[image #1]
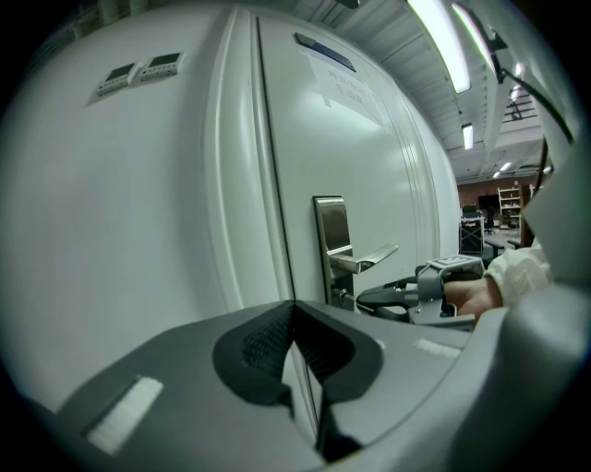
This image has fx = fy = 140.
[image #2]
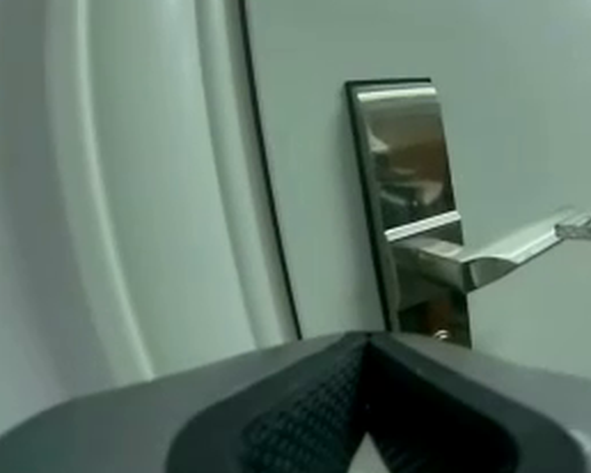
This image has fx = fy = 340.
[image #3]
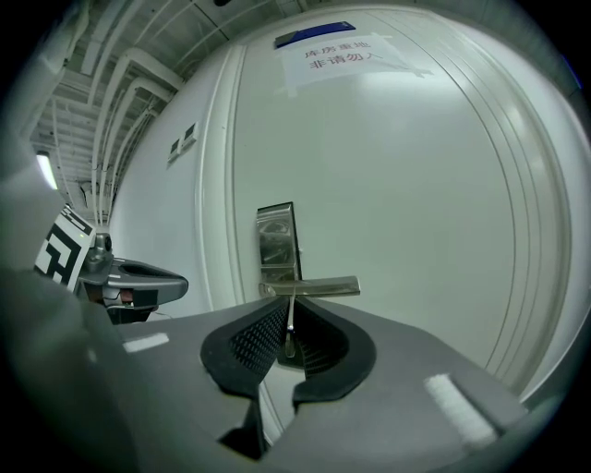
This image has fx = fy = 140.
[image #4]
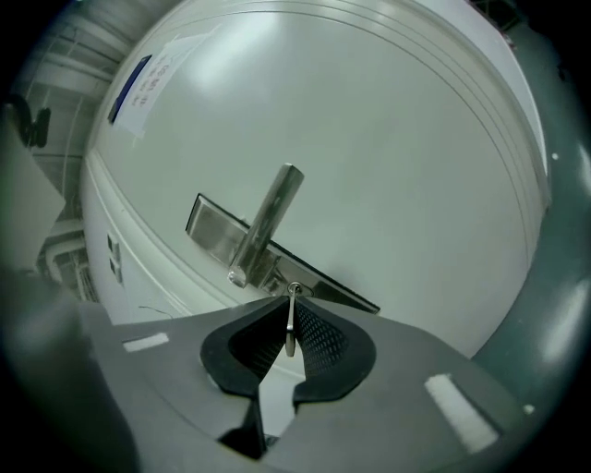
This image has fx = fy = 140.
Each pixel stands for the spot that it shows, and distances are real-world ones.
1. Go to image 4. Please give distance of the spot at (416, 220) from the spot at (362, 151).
0.113 meters
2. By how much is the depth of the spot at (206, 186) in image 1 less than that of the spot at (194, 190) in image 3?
0.174 meters
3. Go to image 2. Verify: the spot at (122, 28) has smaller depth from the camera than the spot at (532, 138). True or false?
True
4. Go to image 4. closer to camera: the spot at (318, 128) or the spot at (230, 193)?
The spot at (318, 128)
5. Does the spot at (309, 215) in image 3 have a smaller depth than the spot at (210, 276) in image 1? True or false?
False
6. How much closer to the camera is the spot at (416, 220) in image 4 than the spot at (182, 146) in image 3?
0.208 meters
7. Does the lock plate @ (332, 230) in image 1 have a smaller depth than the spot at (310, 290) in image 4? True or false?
False
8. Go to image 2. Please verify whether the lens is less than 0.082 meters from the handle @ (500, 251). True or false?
False
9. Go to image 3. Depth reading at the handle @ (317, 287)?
0.155 meters
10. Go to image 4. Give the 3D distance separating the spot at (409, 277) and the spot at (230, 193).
0.274 meters
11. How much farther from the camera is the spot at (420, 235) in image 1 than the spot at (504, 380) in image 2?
0.414 meters
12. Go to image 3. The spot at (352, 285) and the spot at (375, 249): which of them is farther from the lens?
The spot at (375, 249)
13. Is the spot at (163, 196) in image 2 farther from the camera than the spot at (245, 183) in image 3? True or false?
False
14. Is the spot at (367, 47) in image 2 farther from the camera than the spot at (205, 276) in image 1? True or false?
True
